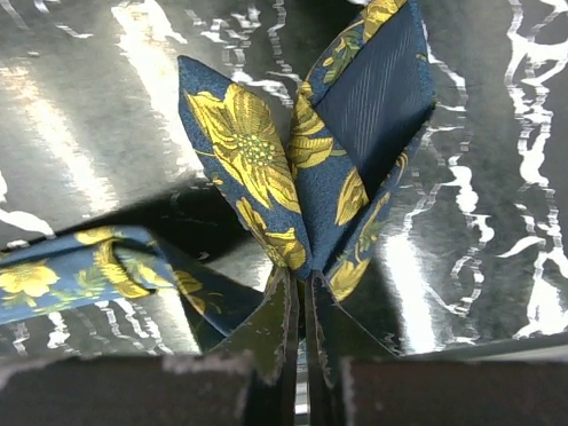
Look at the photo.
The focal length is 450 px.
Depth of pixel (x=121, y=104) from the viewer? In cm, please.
21 centimeters
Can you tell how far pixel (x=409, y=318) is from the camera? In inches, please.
11 inches
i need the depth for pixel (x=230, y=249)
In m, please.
0.26 meters
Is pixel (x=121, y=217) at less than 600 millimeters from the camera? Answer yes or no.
Yes
